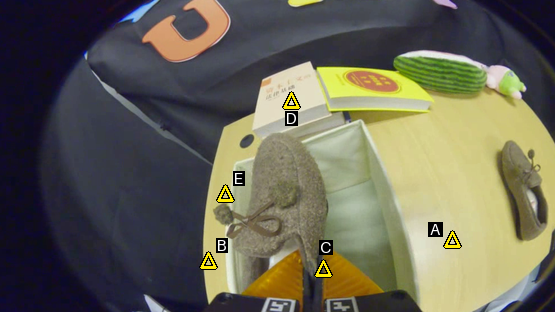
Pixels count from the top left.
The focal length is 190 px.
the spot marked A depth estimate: 16.8 centimeters
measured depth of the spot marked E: 51.4 centimeters
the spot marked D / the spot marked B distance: 50.5 centimeters
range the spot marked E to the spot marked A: 55.7 centimeters
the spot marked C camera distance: 9.2 centimeters
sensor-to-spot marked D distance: 40.4 centimeters
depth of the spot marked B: 39.9 centimeters
